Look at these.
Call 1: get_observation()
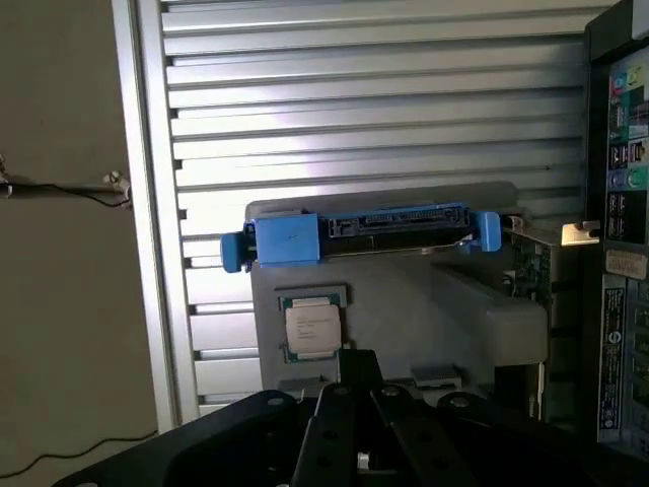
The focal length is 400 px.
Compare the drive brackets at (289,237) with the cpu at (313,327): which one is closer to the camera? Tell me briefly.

The drive brackets is closer.

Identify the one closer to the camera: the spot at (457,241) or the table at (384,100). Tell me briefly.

The spot at (457,241) is the nearer one.

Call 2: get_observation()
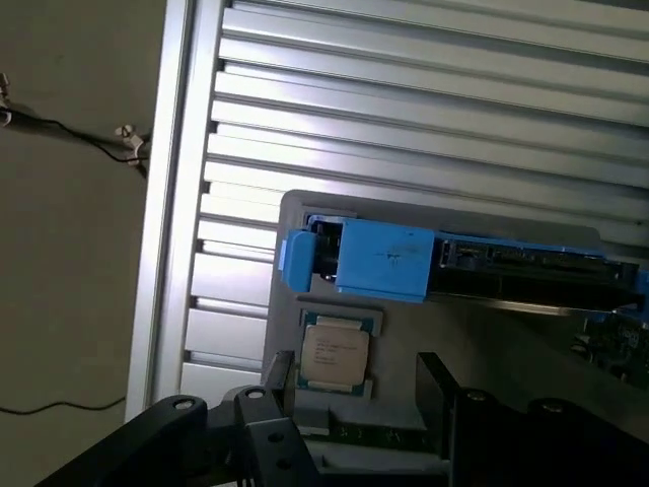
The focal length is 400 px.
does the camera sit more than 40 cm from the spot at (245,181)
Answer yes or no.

no

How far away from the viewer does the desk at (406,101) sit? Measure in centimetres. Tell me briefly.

Roughly 25.8 cm.

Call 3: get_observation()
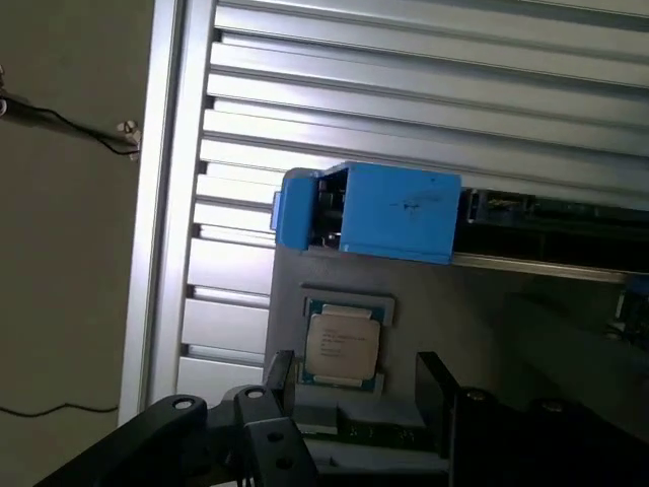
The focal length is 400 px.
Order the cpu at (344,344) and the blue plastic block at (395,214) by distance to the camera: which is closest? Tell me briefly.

The blue plastic block is nearer the lens.

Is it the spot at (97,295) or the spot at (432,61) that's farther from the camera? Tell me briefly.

The spot at (97,295), it's more distant.

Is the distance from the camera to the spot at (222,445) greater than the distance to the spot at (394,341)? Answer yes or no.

no

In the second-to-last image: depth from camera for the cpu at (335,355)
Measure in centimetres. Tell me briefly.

Estimated at 25.3 cm.

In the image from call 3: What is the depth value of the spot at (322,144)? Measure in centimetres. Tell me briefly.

I'd say 24.3 cm.

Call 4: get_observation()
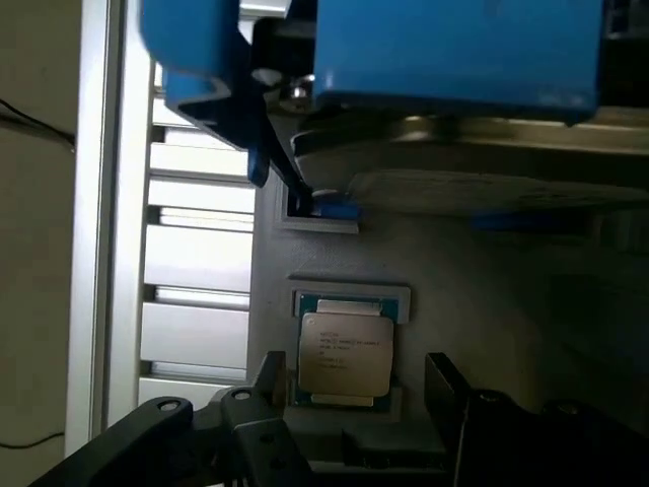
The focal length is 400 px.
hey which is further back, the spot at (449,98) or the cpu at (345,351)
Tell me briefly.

The cpu at (345,351) is farther.

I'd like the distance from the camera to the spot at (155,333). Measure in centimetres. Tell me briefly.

Maybe 19.8 cm.

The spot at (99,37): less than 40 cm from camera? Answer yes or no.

yes

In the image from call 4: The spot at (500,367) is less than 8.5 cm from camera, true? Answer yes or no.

no

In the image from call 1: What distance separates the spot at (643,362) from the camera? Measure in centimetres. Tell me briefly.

Its depth is about 29.4 cm.

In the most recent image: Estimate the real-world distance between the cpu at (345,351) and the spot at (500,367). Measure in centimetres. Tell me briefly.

Best guess: 7.8 cm.

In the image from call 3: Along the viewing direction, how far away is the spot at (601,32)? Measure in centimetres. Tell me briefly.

Around 23.4 cm.

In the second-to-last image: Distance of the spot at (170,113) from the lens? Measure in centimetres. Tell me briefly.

Its depth is about 24.2 cm.

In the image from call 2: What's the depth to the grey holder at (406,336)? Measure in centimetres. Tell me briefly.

Roughly 26.8 cm from the viewpoint.

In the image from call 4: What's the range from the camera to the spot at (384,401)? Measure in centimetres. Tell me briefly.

I'd estimate 18.2 cm.

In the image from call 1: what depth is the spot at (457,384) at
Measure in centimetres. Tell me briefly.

Roughly 30.6 cm.

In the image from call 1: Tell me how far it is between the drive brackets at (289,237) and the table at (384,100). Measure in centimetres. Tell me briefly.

Around 19.5 cm.

